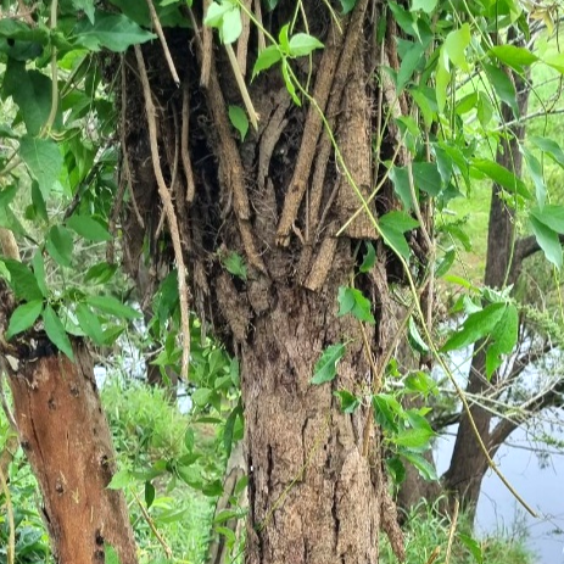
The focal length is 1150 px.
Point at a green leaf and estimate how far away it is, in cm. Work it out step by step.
Pixel: (111, 33)
Edges: (74, 32), (154, 34)
Span in the image = √((154 − 74)² + (34 − 32)²) = 80 px
Physical span ≈ 12.5 cm
Depth = focal length × physical span / span in the image = 1150 × 12.5 / 80 = 179.7 cm
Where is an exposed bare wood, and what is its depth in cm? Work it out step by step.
Pixel: (168, 208)
Edges: (137, 45), (185, 379)
Span in the image = √((185 − 137)² + (379 − 45)²) = 337 px
Physical span ≈ 59.6 cm
Depth = focal length × physical span / span in the image = 1150 × 59.6 / 337 = 203.4 cm
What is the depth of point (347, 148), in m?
2.062
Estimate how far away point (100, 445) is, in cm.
224.5
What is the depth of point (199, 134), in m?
2.130
